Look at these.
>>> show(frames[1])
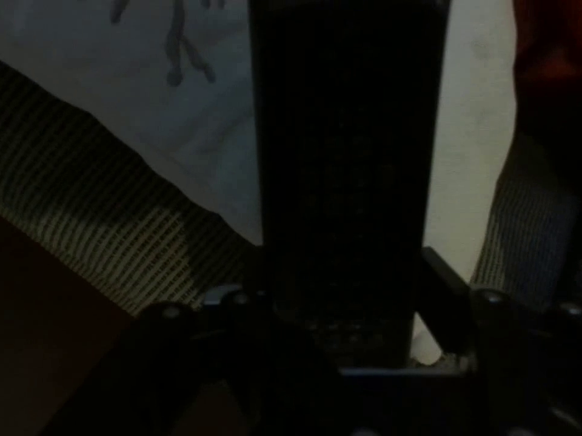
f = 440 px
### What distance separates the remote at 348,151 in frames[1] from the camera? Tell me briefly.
It's about 12.4 cm away.

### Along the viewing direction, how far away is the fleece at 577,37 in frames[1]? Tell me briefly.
Roughly 40.6 cm from the viewpoint.

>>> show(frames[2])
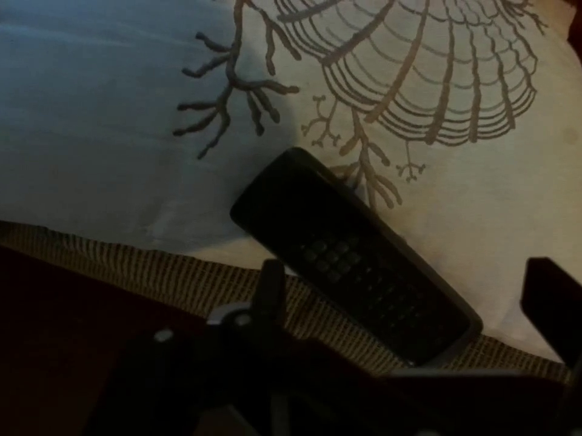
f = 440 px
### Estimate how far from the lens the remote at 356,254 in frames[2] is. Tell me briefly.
Estimated at 23.4 cm.

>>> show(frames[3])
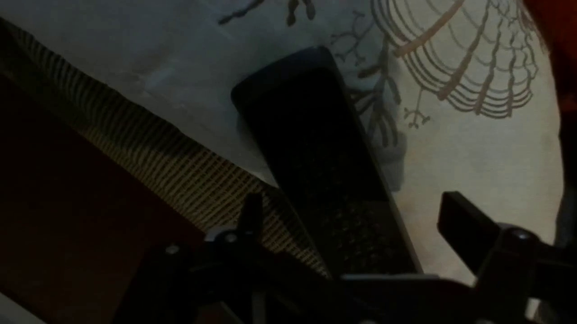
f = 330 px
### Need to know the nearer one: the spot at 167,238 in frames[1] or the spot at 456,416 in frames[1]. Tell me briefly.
The spot at 456,416 in frames[1], I think.

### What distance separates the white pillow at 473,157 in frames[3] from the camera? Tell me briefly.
Roughly 20.0 cm from the viewpoint.

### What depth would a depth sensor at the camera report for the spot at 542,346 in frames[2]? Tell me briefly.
Maybe 26.9 cm.

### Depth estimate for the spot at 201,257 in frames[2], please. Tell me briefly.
It's 25.4 cm away.

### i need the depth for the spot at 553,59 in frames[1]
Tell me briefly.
Its depth is about 45.1 cm.

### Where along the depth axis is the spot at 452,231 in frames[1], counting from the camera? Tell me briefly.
It's roughly 20.9 cm from the lens.

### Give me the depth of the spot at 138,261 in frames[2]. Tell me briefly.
The spot at 138,261 in frames[2] sits about 33.7 cm away.

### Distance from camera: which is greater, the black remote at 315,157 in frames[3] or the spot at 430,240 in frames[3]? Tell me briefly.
The spot at 430,240 in frames[3], I'd say.

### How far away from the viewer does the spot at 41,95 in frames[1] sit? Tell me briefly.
Maybe 21.3 cm.

